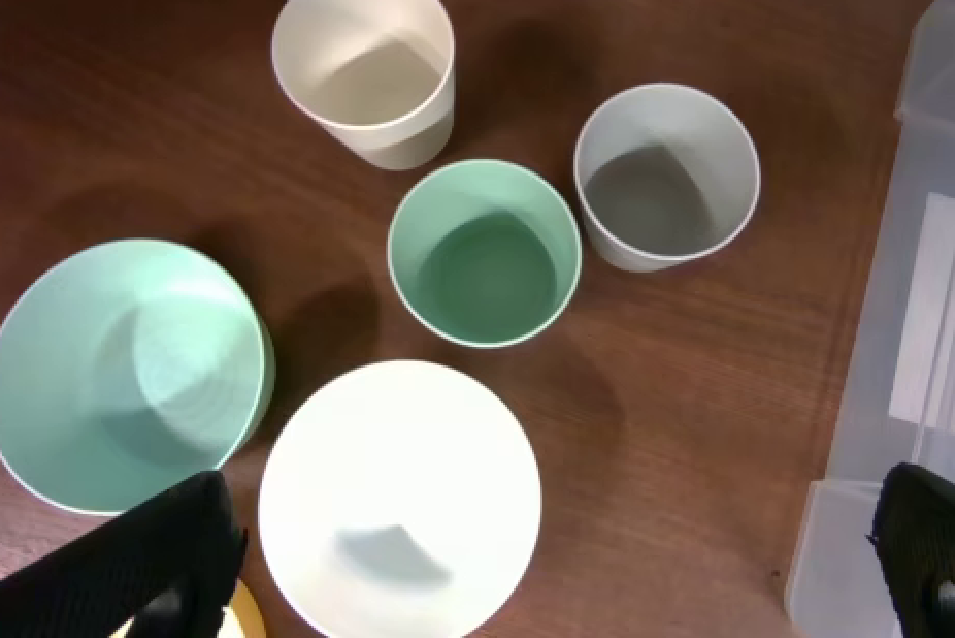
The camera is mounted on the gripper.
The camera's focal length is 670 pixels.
how far is the cup near 364,27 off the gripper centerline, left or right?
(A) left 3.8 inches (B) right 3.8 inches
Answer: (A)
How far must I translate sideways so my jaws align with the green bowl near 130,370?
(A) right 8.6 inches (B) left 8.6 inches
Answer: (B)
How much do I need to move up or down, in my own frame, to center the gripper on the cup near 364,27?
(A) up 1.4 inches (B) down 1.4 inches
Answer: (A)
I need the approach-axis distance from the fingertips to the green bowl near 130,370.
(A) 8.1 inches (B) 4.7 inches
Answer: (A)
